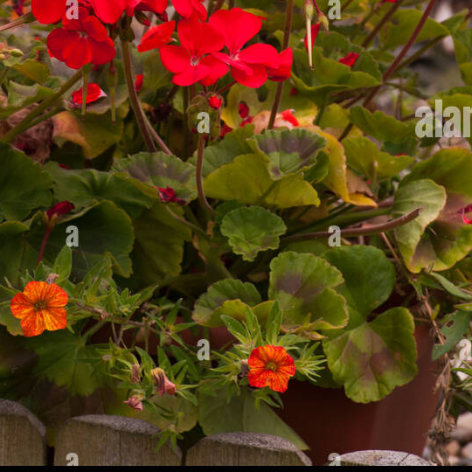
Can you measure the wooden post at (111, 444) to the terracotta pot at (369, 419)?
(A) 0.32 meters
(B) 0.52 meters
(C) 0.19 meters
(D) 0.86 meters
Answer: C
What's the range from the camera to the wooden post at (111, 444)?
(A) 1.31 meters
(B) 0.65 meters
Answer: A
